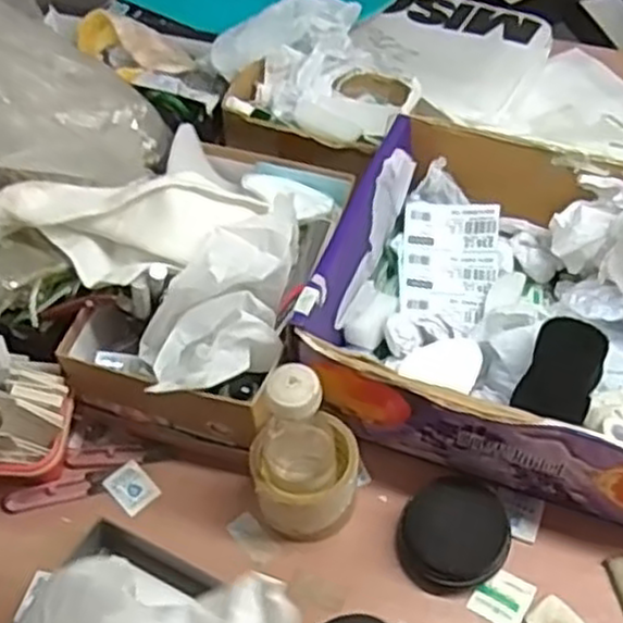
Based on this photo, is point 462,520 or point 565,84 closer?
point 462,520

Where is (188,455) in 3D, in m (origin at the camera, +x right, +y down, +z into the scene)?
(-0.114, 0.134, 0.760)

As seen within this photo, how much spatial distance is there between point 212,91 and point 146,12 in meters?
0.251

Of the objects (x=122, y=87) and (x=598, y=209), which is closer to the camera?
(x=598, y=209)

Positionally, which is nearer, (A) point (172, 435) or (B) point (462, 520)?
(B) point (462, 520)

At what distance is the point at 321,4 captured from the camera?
987 millimetres

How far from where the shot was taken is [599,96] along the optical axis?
1.070 metres

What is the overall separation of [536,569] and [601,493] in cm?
8.6

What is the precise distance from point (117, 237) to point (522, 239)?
409 mm

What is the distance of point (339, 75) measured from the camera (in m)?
0.957

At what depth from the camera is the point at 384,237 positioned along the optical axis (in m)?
0.817

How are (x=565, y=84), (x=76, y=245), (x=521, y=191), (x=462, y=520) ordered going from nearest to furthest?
(x=462, y=520) < (x=76, y=245) < (x=521, y=191) < (x=565, y=84)

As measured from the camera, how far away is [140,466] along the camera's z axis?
75.8 cm

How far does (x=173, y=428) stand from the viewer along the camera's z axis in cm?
74.4

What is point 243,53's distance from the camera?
0.954 metres

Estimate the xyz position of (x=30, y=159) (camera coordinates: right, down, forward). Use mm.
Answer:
(-247, -134, 739)

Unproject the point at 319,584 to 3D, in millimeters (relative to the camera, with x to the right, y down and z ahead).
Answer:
(7, 233, 687)

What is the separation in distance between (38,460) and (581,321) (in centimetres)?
49.6

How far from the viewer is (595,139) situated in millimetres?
794

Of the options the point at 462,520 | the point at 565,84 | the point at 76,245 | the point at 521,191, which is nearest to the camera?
the point at 462,520

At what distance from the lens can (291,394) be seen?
58.9 centimetres

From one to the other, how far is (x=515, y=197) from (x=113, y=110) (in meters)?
0.417

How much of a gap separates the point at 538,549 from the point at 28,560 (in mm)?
448
